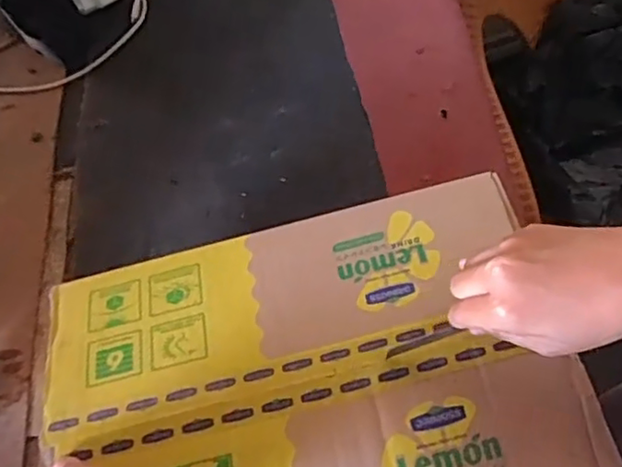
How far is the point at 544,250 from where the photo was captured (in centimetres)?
31.3

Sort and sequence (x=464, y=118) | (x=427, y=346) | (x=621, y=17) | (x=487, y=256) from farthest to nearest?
(x=621, y=17) > (x=464, y=118) > (x=427, y=346) > (x=487, y=256)

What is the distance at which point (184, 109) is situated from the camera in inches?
28.05

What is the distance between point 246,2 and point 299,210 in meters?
0.305

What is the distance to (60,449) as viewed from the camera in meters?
0.411

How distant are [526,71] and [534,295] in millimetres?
775

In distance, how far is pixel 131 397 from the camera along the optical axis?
1.381 feet

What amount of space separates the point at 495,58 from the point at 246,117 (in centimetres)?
48.8

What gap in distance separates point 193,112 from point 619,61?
70.8 cm

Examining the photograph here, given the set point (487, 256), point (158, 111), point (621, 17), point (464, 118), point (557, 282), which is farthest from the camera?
point (621, 17)

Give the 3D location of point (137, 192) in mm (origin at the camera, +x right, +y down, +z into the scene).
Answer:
(-181, -44, 675)

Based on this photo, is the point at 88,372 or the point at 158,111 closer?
the point at 88,372

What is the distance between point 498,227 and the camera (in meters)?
0.428

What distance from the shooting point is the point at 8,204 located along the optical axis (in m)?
0.704

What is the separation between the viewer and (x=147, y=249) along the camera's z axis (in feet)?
2.102

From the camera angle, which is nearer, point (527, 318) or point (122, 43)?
point (527, 318)

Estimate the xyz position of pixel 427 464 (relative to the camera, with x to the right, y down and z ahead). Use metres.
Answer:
(0.070, 0.139, 0.375)

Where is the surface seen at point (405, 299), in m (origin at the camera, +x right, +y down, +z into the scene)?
(0.065, 0.045, 0.420)

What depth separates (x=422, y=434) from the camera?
382 millimetres

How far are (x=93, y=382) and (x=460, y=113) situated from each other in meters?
0.420

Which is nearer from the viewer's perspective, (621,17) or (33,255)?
(33,255)

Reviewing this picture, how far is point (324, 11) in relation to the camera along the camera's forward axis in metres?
0.741

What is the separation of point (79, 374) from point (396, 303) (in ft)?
0.714
